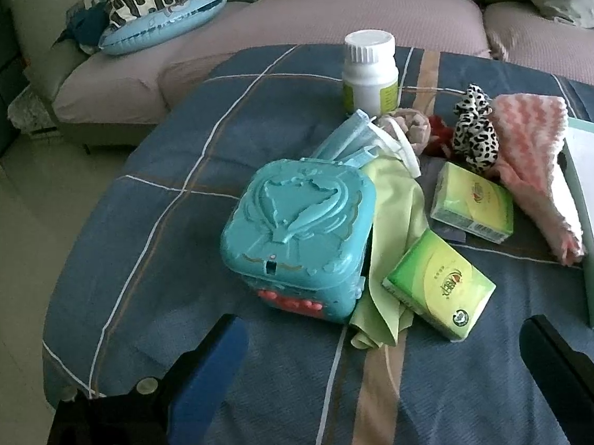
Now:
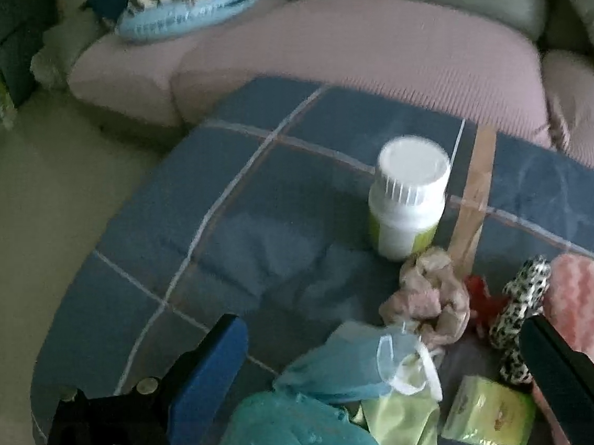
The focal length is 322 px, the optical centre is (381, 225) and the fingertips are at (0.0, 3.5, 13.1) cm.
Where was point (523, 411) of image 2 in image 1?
[498, 194]
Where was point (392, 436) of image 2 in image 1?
[384, 210]
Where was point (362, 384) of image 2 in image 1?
[352, 152]
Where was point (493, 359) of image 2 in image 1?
[458, 161]
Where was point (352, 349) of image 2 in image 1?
[340, 127]
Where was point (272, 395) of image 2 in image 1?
[281, 163]
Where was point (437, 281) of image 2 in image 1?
[402, 115]
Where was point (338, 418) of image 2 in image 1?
[335, 163]
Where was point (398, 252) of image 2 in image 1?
[369, 109]
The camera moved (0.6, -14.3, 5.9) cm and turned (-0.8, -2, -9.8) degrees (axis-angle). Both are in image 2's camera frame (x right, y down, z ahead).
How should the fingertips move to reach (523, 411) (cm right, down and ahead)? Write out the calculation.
Match in image 1: (498, 194)
Lens distortion: too large to triangulate
Estimated depth ≈ 18.4 cm
Right of the camera ≈ 10.0 cm
Down from the camera ≈ 13.1 cm
From the fingertips = (right, down, depth) - fingertips = (10.0, 13.1, 18.4) - (0.0, 3.5, 13.1) = (10.0, 9.6, 5.3) cm
If I closed now, would that point be between the fingertips? no
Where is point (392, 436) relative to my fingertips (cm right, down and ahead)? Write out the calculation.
Match in image 1: (384, 210)
Lens distortion: too large to triangulate
Estimated depth ≈ 16.7 cm
Right of the camera ≈ 0.7 cm
Down from the camera ≈ 13.0 cm
From the fingertips = (right, down, depth) - fingertips = (0.7, 13.0, 16.7) - (0.0, 3.5, 13.1) = (0.7, 9.5, 3.6) cm
If I closed now, would that point be between the fingertips? no
